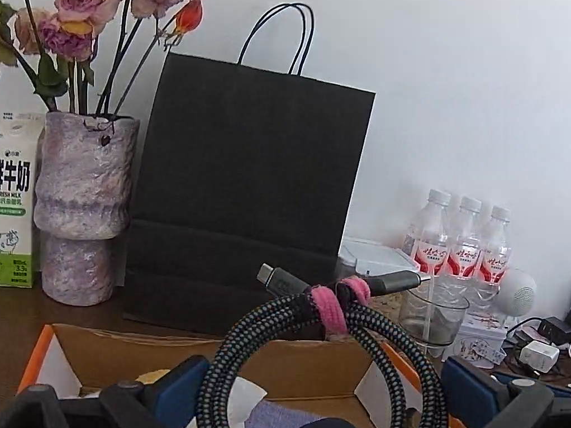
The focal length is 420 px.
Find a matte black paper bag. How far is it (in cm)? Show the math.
Location: (252, 156)
Endpoints: (139, 175), (344, 220)
Apparent size = √((344 - 139)² + (220 - 175)²) = 210 px
True size ≈ 25.0 cm
Depth = focal length × true size / apparent size = 420 × 25.0 / 210 = 50.0 cm
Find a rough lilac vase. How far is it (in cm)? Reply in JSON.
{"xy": [84, 183], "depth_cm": 41.7}
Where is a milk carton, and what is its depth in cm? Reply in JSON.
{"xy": [13, 146], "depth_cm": 40.4}
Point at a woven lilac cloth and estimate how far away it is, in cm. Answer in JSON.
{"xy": [270, 423], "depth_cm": 35.4}
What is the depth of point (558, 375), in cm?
59.6
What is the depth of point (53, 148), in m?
0.40
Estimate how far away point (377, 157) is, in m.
0.60
